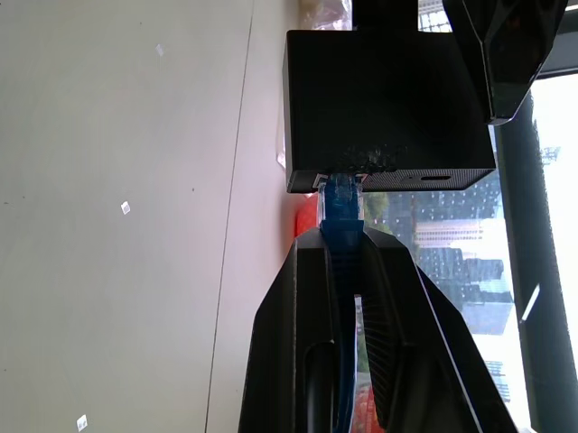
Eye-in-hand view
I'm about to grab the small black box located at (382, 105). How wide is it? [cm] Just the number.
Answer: 5.5
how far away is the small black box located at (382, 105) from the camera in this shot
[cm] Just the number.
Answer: 9.7
